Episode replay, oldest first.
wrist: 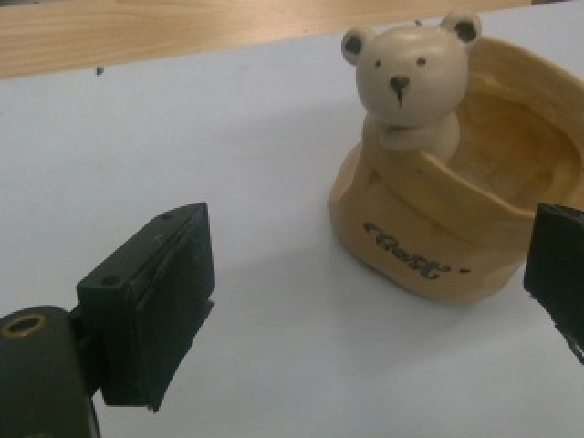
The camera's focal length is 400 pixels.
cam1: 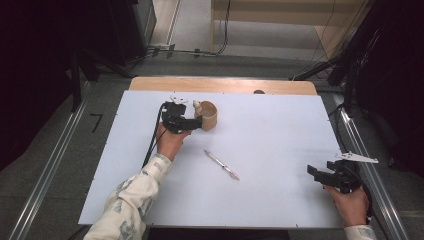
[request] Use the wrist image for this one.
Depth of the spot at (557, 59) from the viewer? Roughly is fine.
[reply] around 24 centimeters
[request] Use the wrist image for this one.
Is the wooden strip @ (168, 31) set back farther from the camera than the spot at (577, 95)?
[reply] yep
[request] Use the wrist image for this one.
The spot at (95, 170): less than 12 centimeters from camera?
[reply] nope
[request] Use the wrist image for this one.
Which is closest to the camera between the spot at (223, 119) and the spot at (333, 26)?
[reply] the spot at (223, 119)
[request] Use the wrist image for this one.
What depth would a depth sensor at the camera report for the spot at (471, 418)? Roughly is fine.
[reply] around 14 centimeters
